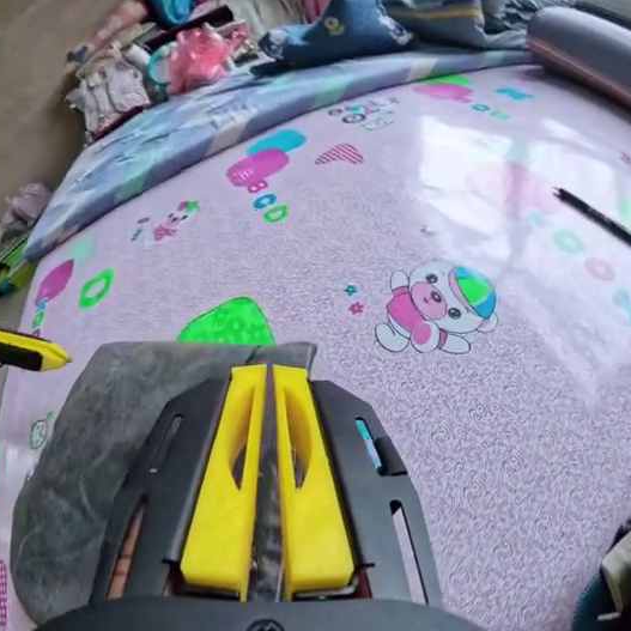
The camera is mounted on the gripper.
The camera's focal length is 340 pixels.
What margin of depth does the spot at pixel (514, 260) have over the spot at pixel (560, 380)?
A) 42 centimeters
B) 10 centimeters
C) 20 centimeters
B) 10 centimeters
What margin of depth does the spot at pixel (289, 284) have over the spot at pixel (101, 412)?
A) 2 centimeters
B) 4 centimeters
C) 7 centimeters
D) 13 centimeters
D) 13 centimeters
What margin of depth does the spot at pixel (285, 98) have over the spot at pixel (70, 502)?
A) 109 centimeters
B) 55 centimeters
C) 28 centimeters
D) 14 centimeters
B) 55 centimeters
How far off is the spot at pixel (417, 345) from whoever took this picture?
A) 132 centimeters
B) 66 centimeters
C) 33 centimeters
C) 33 centimeters
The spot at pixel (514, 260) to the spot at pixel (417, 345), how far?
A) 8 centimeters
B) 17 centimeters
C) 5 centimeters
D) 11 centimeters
B) 17 centimeters
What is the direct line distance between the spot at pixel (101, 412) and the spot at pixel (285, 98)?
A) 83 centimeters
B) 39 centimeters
A) 83 centimeters
